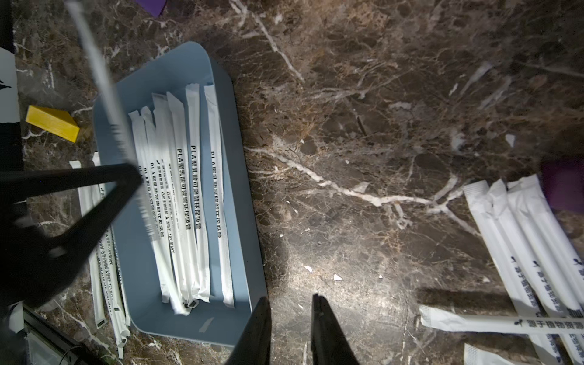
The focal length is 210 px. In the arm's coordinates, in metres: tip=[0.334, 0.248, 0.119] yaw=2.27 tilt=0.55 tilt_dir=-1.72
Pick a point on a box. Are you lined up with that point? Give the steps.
Box: pixel (139, 252)
Going straight down, the gripper lands at: (333, 238)
Error right in the image ≈ -0.246 m
Error up in the image ≈ -0.040 m
Image right, in the arm's axes = (cos(yaw), sin(yaw)) = (cos(2.27), sin(2.27)) = (-0.644, 0.765)
Image up, in the arm's axes = (-sin(yaw), cos(yaw)) = (-0.765, -0.644)
Move = error right × image right + error up × image up = -0.246 × (-0.644, 0.765) + (-0.040) × (-0.765, -0.644) = (0.189, -0.162) m
Target = tip + move = (0.334, 0.248) + (0.189, -0.162) = (0.523, 0.086) m
Distance to move = √(0.189² + (-0.162)²) = 0.249 m
Lined up (within 0.02 m)? 0.249 ≥ 0.02, so no
